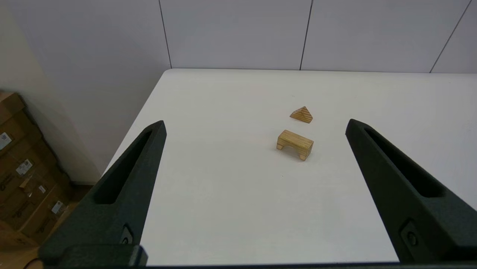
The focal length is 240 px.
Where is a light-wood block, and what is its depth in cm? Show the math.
Position in the image: (290, 139)
Edge pixels: (278, 137), (310, 151)
Apparent size = sqrt((310 - 278)^2 + (151 - 137)^2) = 35 px
Physical size ≈ 6.4 cm
Depth = focal length * physical size / apparent size = 240 * 6.4 / 35 = 43.9 cm
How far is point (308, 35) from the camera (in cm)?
66.3
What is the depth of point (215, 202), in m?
0.375
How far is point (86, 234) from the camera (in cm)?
6.3
